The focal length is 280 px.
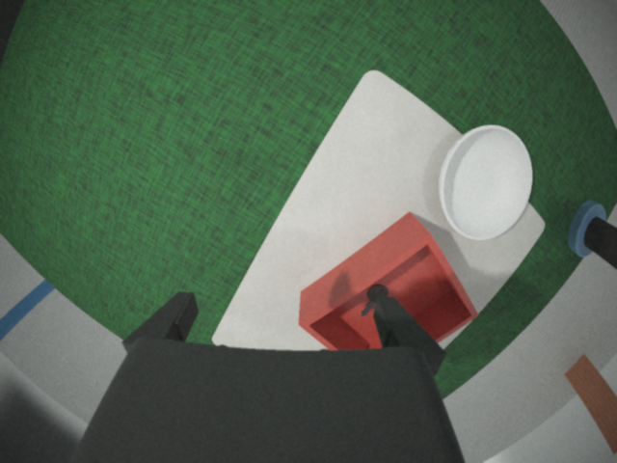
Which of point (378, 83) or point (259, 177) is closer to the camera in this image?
point (378, 83)

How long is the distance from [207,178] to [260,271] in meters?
0.12

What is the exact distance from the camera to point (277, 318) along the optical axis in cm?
34.3

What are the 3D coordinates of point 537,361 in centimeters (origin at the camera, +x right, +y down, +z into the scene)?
(188.5, 106.8, 154.1)

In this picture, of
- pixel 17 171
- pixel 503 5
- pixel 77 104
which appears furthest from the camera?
pixel 17 171

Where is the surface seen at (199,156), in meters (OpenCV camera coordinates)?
(-0.113, -0.077, 0.264)

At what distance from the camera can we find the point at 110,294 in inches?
13.45

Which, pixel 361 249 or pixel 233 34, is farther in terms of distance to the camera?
pixel 361 249

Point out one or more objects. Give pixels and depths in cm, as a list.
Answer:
- key (372, 295): 31.9 cm
- bin (402, 283): 31.5 cm
- bowl (485, 182): 26.3 cm

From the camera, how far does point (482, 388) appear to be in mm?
1617

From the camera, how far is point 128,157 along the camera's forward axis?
0.26 meters

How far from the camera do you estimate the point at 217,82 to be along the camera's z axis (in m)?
0.23

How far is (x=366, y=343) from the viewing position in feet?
1.17

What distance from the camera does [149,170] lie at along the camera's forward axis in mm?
269

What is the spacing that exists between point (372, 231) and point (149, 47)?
0.32 meters

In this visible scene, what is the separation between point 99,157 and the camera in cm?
26.1

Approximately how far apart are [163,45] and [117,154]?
0.442 ft

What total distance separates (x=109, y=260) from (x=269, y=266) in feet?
0.77
